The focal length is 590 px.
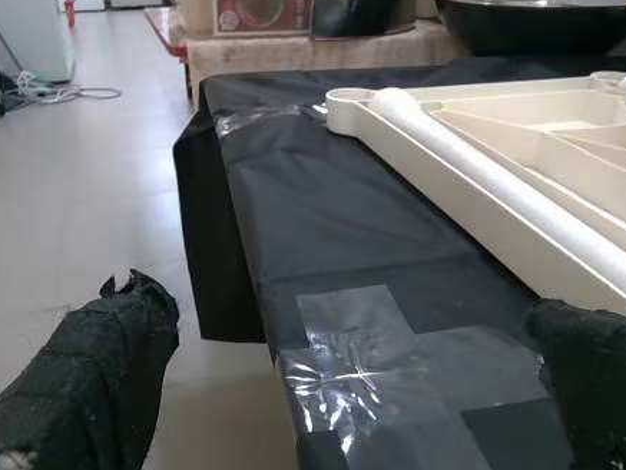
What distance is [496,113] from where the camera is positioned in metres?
0.560

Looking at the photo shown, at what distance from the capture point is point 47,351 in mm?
77

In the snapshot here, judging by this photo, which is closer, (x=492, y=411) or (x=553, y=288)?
(x=492, y=411)

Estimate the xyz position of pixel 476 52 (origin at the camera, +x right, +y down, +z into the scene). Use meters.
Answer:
(0.266, -0.296, 0.947)

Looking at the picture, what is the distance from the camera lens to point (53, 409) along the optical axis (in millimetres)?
66

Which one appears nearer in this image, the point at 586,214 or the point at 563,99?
the point at 586,214

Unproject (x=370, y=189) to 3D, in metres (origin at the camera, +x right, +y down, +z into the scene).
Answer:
(0.044, -0.034, 0.447)

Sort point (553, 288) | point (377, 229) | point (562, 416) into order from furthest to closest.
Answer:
point (377, 229) → point (553, 288) → point (562, 416)

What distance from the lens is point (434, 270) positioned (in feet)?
1.133

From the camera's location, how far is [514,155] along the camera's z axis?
1.601ft

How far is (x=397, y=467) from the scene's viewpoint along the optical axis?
0.718 feet

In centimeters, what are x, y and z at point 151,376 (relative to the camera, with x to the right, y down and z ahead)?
(-2.5, 2.2, 9.1)

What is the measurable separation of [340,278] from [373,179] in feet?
0.482

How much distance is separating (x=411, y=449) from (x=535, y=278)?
0.140 metres

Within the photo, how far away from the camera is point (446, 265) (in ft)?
1.144

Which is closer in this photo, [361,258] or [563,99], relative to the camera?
[361,258]

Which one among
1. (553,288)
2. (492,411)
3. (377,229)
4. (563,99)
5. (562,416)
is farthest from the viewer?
(563,99)

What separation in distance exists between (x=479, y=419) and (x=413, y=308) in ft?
0.268

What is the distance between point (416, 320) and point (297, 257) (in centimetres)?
9.1

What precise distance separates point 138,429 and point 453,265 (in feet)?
0.939

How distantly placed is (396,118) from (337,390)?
0.299 meters

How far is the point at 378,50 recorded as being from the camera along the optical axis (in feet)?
3.610

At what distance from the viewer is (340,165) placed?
0.492m
